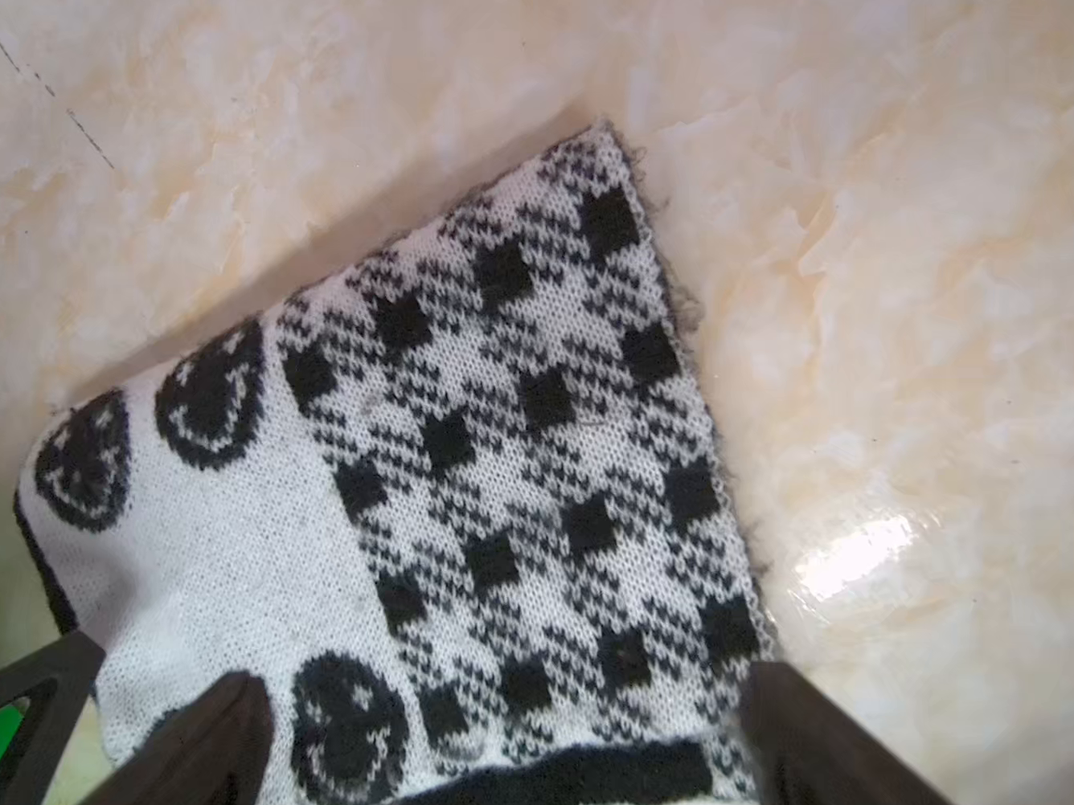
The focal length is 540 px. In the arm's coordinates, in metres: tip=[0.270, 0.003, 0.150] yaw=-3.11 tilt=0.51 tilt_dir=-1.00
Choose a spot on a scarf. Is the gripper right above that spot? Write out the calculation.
Scarf: at (392, 472)
Spot straight below the gripper: (576, 548)
Error right in the picture ≈ -0.069 m
Error up in the picture ≈ 0.023 m
Picture right, in the arm's axes = (cos(yaw), sin(yaw)) = (cos(-3.11), sin(-3.11)) = (-1.000, -0.032)
Picture up, in the arm's axes = (-sin(yaw), cos(yaw)) = (0.032, -1.000)
Move = error right · picture right + error up · picture up = -0.069 · (-1.000, -0.032) + 0.023 · (0.032, -1.000) = (0.070, -0.021) m
New position = tip + move = (0.270, 0.003) + (0.070, -0.021) = (0.340, -0.018) m
Length of the move = √(0.070² + (-0.021)²) = 0.073 m
Lined up (within 0.02 m)? 0.073 ≥ 0.02, so no
